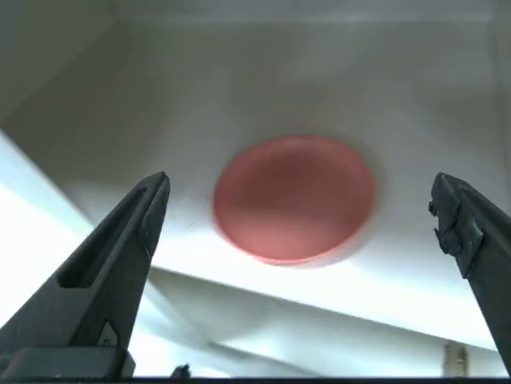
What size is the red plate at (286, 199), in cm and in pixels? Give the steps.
Real size ≈ 17.1 cm
Edge pixels: (213, 198), (376, 202)
Size in pixels = √((376 − 213)² + (202 − 198)²) = 163 px
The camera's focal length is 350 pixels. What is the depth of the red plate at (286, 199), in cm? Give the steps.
Depth = focal length × real size / size in pixels = 350 × 17.1 / 163 = 36.7 cm
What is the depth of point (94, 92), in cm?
55.9
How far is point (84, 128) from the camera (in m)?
0.511
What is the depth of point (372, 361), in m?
0.516
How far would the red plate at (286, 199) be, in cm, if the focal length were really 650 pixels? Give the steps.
Depth = focal length × real size / size in pixels = 650 × 17.1 / 163 = 68.2 cm
